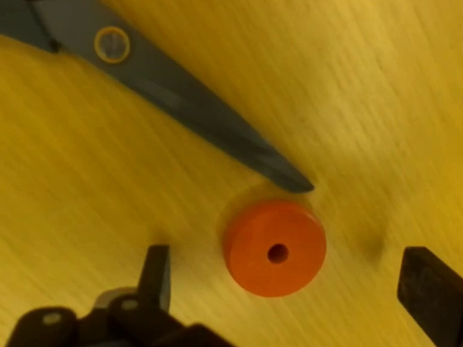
Q: Suppose someone at the camera is told the round orange block at pixel (275, 246) is rightward of the scissors. Were they told the truth?
A: Yes.
Q: A tight bounding box around the round orange block at pixel (275, 246) must grow to also include the scissors. Which side edge has to be pushed outward, the left or right one?
A: Left.
